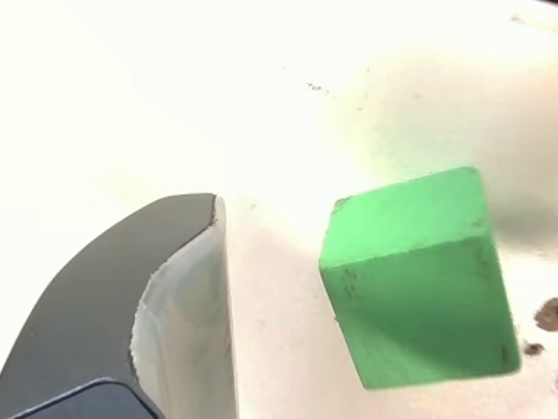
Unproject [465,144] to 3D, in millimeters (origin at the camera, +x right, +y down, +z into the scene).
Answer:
(50, -17, 160)

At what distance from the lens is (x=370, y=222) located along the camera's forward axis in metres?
0.152

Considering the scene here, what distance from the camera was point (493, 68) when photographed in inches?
5.91

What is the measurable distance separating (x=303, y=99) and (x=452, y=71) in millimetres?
39

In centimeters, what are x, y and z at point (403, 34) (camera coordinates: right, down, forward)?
(3.1, -4.4, 15.0)

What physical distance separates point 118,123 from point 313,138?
0.062 m

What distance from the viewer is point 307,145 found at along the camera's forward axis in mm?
168

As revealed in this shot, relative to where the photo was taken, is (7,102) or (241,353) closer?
(7,102)

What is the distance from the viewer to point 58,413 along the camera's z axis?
0.066 meters

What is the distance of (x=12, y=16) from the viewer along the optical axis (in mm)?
167

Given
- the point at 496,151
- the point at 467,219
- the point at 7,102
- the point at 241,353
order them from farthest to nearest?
1. the point at 241,353
2. the point at 7,102
3. the point at 496,151
4. the point at 467,219

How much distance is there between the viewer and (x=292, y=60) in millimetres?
158

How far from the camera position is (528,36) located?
0.478 feet

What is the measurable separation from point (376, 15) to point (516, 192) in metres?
0.062

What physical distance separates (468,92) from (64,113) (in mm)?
120

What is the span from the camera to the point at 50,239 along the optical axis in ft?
0.668

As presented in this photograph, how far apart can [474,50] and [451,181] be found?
1.31 inches

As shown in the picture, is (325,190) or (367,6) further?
(325,190)

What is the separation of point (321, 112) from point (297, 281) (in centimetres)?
5.8

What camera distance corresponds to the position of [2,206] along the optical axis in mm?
201

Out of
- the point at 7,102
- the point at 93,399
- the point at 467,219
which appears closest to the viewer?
the point at 93,399

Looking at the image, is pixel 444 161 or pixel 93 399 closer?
pixel 93 399

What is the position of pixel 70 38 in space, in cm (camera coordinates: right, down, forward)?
(-6.2, -5.1, 16.7)
